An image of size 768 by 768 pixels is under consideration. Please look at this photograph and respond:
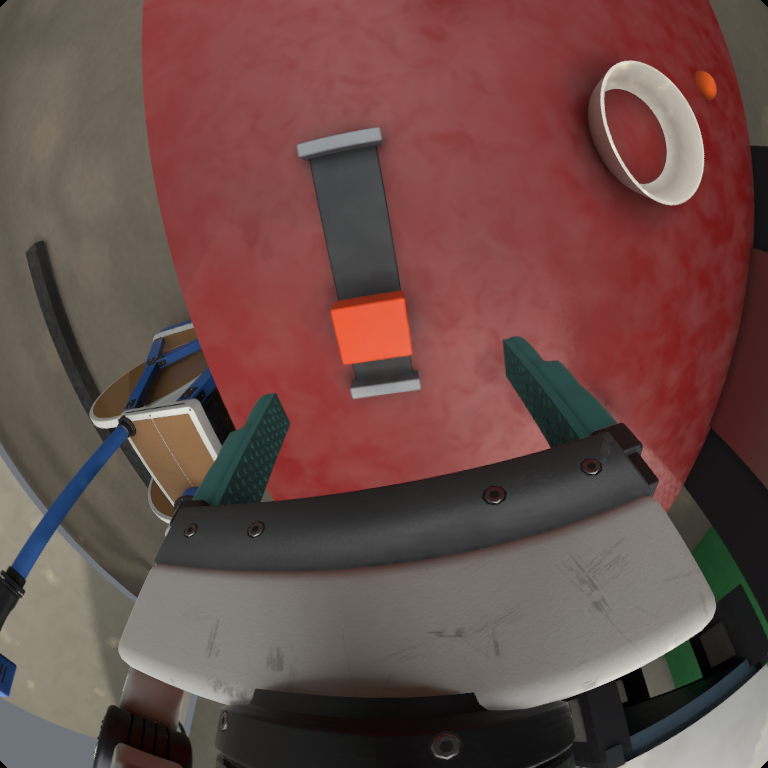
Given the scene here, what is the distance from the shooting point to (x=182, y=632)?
0.040m

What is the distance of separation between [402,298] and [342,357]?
68 millimetres

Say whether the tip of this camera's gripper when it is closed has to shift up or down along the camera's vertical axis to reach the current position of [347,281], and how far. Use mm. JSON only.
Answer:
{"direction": "up", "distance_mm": 86}

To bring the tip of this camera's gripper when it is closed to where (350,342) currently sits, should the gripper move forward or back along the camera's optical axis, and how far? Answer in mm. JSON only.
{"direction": "forward", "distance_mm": 100}

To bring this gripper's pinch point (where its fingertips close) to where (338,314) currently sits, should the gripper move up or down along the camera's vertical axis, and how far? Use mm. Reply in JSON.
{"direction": "up", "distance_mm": 53}

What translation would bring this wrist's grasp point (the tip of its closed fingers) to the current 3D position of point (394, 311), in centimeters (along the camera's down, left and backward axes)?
(-5.5, -0.5, -8.8)

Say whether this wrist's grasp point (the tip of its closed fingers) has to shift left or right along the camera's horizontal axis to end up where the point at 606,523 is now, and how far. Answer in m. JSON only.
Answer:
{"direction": "right", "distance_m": 0.034}

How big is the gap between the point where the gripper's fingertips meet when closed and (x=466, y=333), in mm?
161

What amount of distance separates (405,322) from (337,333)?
0.053m

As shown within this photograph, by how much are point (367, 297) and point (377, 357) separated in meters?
0.049

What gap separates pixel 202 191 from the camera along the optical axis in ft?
0.723

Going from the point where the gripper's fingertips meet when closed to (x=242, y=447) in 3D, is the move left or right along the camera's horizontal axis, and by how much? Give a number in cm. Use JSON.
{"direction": "left", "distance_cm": 5.8}

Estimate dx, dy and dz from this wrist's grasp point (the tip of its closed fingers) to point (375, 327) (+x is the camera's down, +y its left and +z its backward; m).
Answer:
(-0.043, 0.009, -0.094)

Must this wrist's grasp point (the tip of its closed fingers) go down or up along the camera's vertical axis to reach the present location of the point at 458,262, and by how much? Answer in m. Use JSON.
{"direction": "up", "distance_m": 0.103}

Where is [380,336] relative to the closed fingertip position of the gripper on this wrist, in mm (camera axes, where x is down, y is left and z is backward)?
(-37, 5, -98)

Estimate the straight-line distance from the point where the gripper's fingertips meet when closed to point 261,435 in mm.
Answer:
63

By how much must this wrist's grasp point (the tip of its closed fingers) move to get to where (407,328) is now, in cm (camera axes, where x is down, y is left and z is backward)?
(-4.3, -1.5, -9.4)

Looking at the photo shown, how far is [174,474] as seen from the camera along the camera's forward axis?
2.019ft

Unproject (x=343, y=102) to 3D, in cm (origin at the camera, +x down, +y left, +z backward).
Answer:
(-22.5, 3.2, -18.9)

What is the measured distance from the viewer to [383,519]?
0.191 ft
